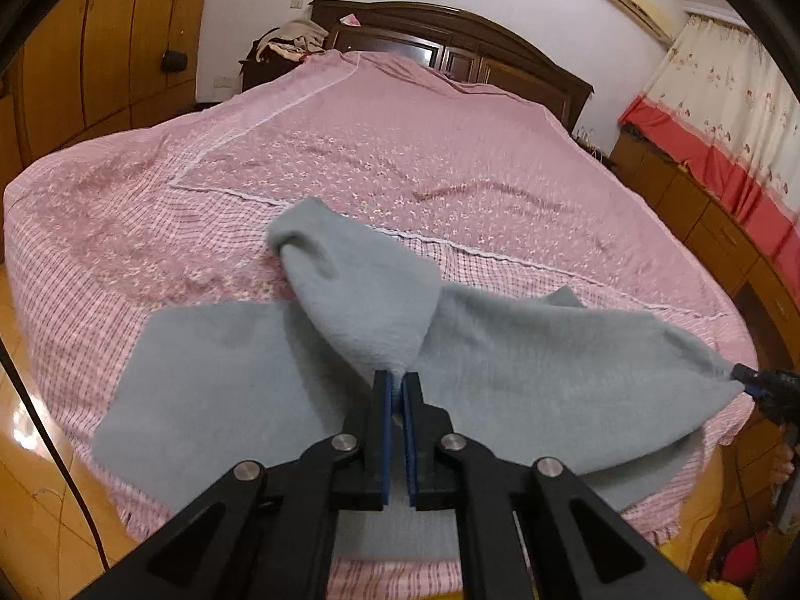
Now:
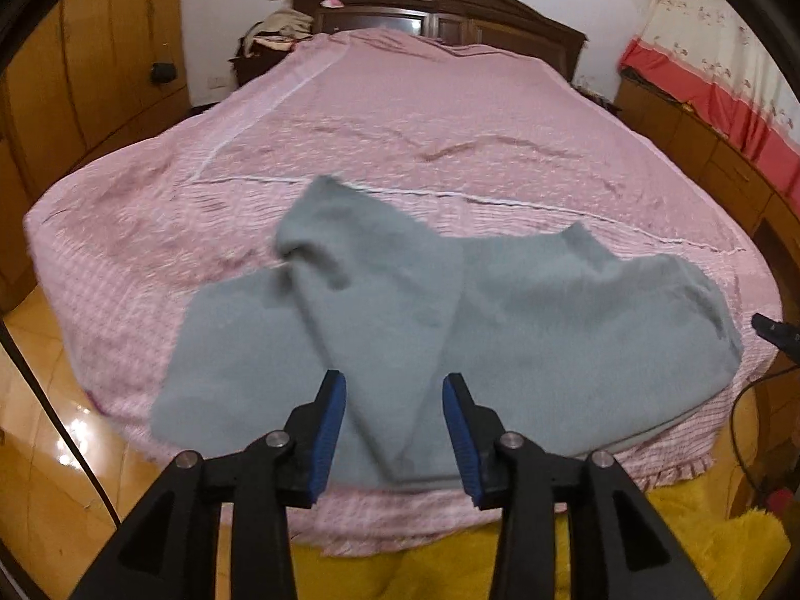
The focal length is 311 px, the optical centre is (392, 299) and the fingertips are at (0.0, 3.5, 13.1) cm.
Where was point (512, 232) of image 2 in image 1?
[498, 291]
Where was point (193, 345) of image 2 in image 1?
[144, 370]
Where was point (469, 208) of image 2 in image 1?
[455, 259]
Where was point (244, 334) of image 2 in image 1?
[197, 370]
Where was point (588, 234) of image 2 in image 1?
[576, 298]
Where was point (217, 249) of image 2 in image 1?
[183, 267]
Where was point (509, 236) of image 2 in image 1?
[494, 293]
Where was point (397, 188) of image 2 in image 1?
[382, 227]
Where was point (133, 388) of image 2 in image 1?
[81, 402]
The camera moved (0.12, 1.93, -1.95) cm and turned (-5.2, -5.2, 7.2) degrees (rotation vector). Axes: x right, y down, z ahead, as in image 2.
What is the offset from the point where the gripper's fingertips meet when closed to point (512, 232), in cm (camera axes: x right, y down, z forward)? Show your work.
In image 1: (498, 291)
Lens distortion: too large to triangulate
Depth by eye ≈ 28.8 cm
Right of the camera ≈ 12.0 cm
Down from the camera ≈ -6.7 cm
Offset = (right, down, depth) - fingertips = (12.0, -6.7, 28.8) - (0.0, 3.5, 13.1) = (12.0, -10.2, 15.7) cm
Between the fingers? no
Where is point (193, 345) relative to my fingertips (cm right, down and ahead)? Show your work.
In image 1: (144, 370)
Lens distortion: too large to triangulate
Depth by eye ≈ 20.0 cm
Right of the camera ≈ -15.1 cm
Down from the camera ≈ 3.5 cm
Offset = (right, down, depth) - fingertips = (-15.1, 3.5, 20.0) - (0.0, 3.5, 13.1) = (-15.1, 0.0, 6.9) cm
Between the fingers? no
